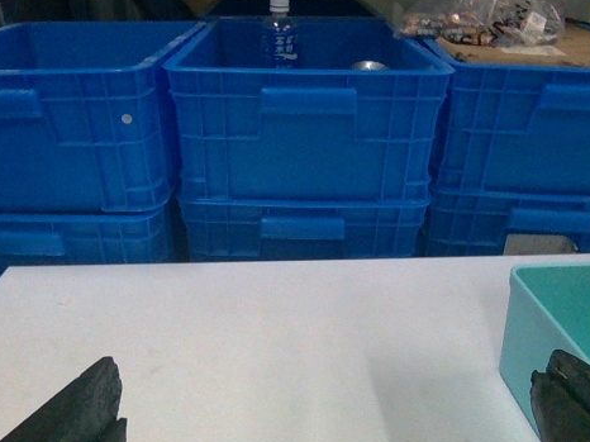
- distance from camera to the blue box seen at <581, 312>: 42.8cm.
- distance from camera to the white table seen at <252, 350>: 46.4cm.
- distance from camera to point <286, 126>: 58.1cm.
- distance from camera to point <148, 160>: 56.4cm.
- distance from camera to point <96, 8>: 119.1cm.
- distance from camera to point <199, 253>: 66.4cm.
